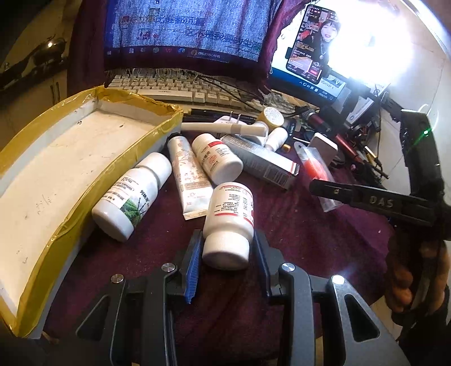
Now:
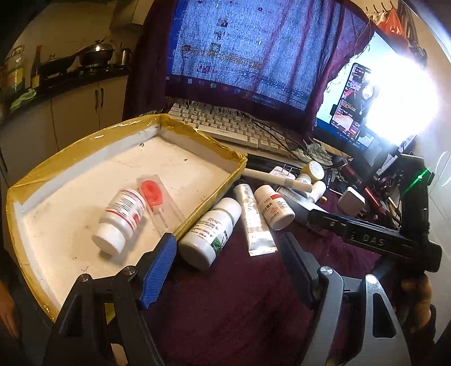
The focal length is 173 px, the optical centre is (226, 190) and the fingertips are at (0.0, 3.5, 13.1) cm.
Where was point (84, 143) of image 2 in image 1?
[22, 135]
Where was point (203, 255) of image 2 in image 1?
[113, 224]
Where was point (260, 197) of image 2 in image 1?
[197, 147]
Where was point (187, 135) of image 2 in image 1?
[122, 101]
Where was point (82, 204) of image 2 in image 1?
[24, 195]
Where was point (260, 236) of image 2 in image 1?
[198, 194]
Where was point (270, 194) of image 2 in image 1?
[208, 142]
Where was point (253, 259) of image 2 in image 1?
[189, 223]
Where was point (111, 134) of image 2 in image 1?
[47, 119]
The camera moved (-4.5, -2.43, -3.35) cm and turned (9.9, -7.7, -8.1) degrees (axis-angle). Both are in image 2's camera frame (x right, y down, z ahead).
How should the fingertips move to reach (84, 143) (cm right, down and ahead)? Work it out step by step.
Match in image 1: (22, 135)
Lens distortion: too large to triangulate
Depth ≈ 17.3 cm
Right of the camera ≈ -19.7 cm
Down from the camera ≈ -6.5 cm
From the fingertips = (right, down, depth) − fingertips = (-19.7, -6.5, 17.3) − (0.0, 3.5, 13.1) = (-19.7, -10.0, 4.2) cm
Would closing now pinch that exact spot? no
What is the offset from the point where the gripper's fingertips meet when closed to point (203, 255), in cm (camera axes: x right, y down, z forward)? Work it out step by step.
Match in image 1: (113, 224)
Lens distortion: too large to triangulate
Depth ≈ 13.1 cm
Right of the camera ≈ -1.8 cm
Down from the camera ≈ 5.2 cm
From the fingertips = (right, down, depth) − fingertips = (-1.8, 5.2, 13.1) − (0.0, 3.5, 13.1) = (-1.8, 1.7, 0.0) cm
Would closing now pinch that exact spot? maybe
